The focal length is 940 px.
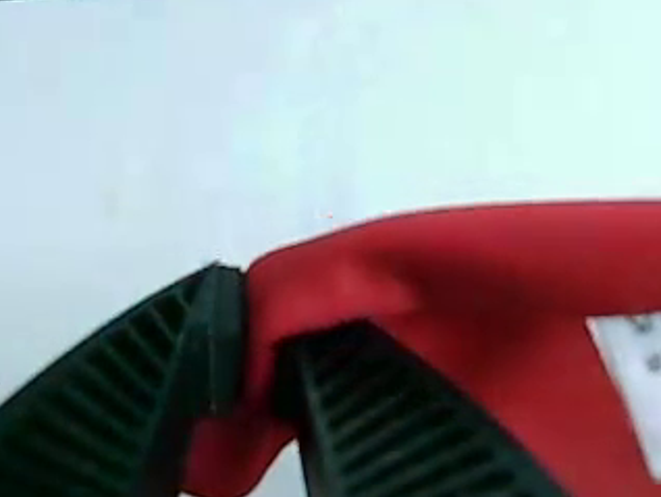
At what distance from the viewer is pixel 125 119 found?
0.559m

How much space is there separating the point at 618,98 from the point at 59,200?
0.314 metres

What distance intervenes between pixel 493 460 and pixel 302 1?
1.700 feet

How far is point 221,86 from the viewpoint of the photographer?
55.7 centimetres

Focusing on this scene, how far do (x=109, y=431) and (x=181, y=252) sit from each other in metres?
0.403

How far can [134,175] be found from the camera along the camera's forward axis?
53.4 cm

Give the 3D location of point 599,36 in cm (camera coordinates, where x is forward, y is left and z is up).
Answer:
(51.7, -14.9, 11.7)

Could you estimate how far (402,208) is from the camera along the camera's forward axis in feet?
1.583

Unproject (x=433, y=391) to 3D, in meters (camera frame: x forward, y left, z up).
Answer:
(0.109, -0.012, -0.016)

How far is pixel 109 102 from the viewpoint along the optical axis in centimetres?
56.9

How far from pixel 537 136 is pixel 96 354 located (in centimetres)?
40.7

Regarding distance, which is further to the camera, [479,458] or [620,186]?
[620,186]

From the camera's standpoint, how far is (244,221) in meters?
0.501

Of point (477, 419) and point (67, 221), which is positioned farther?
point (67, 221)

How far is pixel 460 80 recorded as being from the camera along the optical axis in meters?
0.521

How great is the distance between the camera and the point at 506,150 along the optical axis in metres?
0.489

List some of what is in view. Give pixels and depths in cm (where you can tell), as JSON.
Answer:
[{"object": "white table", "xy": [53, 113], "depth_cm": 57.3}, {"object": "red shirt", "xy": [612, 339]}]

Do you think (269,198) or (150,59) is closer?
(269,198)
